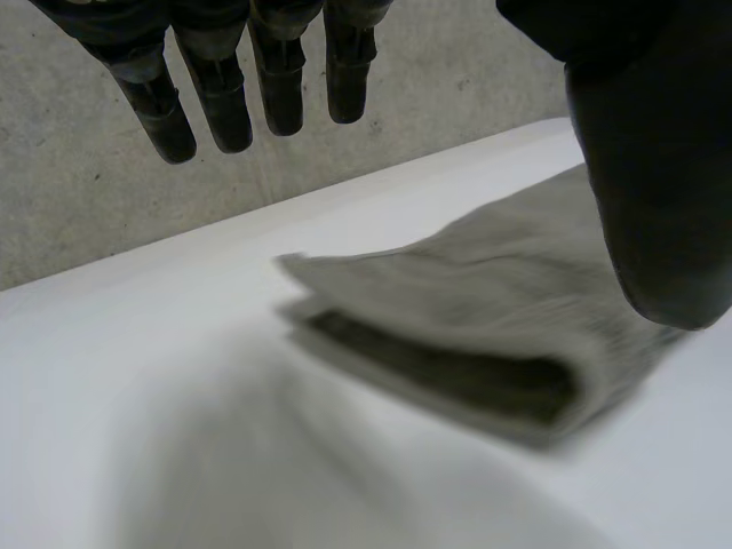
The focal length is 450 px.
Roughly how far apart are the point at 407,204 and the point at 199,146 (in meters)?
0.300

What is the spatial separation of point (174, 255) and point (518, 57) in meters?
0.760

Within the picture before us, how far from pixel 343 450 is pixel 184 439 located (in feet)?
0.280

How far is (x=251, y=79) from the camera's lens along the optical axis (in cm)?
62.9

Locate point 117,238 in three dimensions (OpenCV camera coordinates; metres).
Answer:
(-0.330, -0.053, 0.589)

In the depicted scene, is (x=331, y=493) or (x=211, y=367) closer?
(x=331, y=493)

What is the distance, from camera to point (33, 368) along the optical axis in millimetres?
320

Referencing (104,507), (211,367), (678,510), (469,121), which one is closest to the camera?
(678,510)

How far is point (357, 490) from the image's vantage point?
0.603 feet

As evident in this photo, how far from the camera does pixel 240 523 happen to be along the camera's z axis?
17.8 cm

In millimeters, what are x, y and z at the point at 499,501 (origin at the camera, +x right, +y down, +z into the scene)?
(50, 85, 169)

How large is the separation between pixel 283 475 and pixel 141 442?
0.086m

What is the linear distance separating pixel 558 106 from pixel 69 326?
3.282 ft

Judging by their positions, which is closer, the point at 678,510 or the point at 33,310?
the point at 678,510

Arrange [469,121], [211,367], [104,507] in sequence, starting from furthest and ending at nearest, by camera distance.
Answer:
[469,121], [211,367], [104,507]

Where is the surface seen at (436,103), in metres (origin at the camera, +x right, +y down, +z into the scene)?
(0.125, -0.317, 0.810)

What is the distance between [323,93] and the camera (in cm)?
69.1

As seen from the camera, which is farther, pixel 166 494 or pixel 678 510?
pixel 166 494

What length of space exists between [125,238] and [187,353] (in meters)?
0.363

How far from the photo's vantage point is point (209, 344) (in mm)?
315

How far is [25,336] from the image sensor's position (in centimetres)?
37.9

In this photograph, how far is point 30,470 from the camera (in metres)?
0.223

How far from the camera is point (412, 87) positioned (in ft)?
2.541
